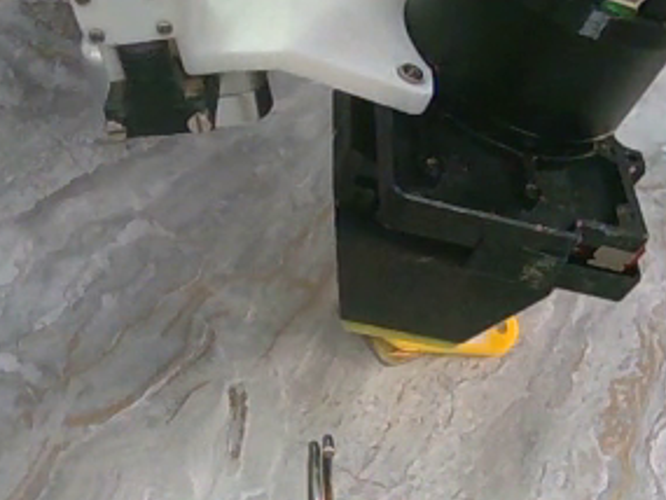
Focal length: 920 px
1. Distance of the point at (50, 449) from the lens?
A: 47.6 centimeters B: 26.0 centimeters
B
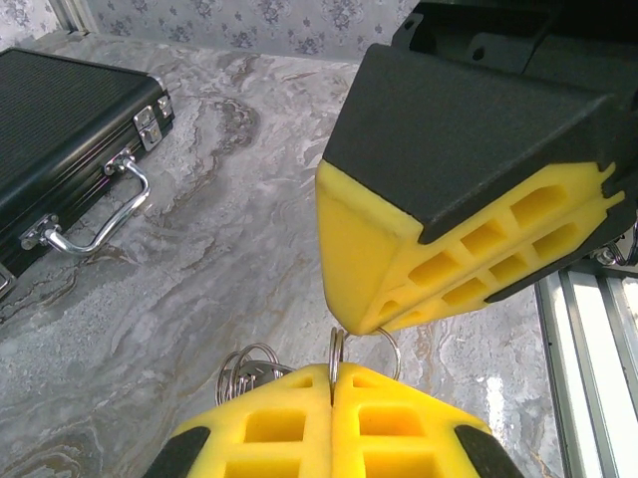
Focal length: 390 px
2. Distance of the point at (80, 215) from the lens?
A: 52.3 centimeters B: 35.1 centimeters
B
